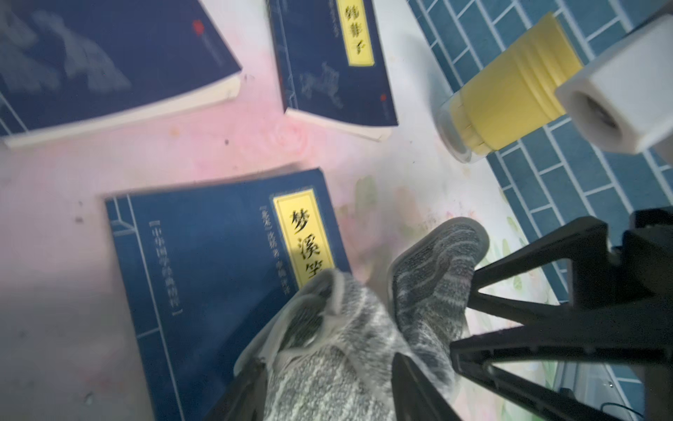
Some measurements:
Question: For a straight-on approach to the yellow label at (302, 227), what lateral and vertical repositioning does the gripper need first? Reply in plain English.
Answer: To face the yellow label at (302, 227) head-on, the hand should translate 1.9cm left and 1.1cm up.

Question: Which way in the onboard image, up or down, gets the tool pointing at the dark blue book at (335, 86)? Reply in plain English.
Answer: Going by the hand-eye camera, the hand must shift toward the dark blue book at (335, 86) up.

